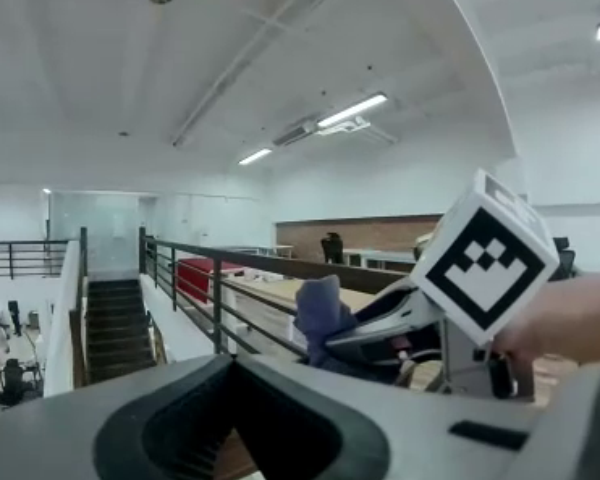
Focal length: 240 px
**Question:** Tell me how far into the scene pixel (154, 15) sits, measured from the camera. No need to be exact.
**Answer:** It's about 6 feet away.

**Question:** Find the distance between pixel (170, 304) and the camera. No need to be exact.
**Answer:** I'd say 10 feet.

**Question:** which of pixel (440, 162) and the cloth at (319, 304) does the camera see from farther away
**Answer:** Pixel (440, 162), it's more distant.

